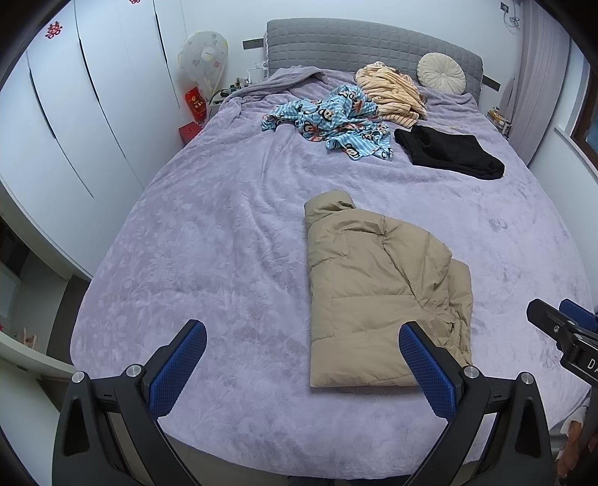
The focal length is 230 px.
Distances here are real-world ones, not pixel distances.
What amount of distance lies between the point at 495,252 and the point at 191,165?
99.2 centimetres

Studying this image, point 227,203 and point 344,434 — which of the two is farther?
point 227,203

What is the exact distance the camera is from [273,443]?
27.3 centimetres

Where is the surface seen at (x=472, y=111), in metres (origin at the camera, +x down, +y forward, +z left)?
(-0.937, 0.969, -1.118)

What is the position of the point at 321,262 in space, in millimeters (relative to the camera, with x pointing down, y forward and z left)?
(11, 392, -34)

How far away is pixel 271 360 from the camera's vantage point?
1.218ft

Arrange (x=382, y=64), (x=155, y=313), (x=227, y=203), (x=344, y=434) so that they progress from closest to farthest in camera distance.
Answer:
(x=344, y=434)
(x=155, y=313)
(x=227, y=203)
(x=382, y=64)

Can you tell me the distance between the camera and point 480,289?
41.9 cm

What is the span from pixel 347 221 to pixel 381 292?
148mm

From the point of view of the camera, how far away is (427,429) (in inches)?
10.26

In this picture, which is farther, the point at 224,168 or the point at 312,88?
the point at 312,88

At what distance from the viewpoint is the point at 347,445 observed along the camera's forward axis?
0.875 ft

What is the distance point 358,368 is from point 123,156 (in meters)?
1.813

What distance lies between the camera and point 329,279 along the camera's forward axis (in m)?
0.359

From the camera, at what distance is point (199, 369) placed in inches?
13.86

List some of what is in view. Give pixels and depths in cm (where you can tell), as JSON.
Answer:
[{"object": "fan", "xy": [204, 56]}, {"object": "blue cartoon-print garment", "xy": [333, 122], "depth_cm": 72.0}, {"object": "purple bedspread", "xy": [224, 243], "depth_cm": 52.6}, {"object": "round cushion", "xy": [441, 71]}, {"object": "folded black garment", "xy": [449, 151], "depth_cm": 68.5}, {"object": "striped peach garment", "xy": [392, 92], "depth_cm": 85.5}]

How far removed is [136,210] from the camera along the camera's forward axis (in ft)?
1.919

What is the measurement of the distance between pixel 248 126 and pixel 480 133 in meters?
1.217
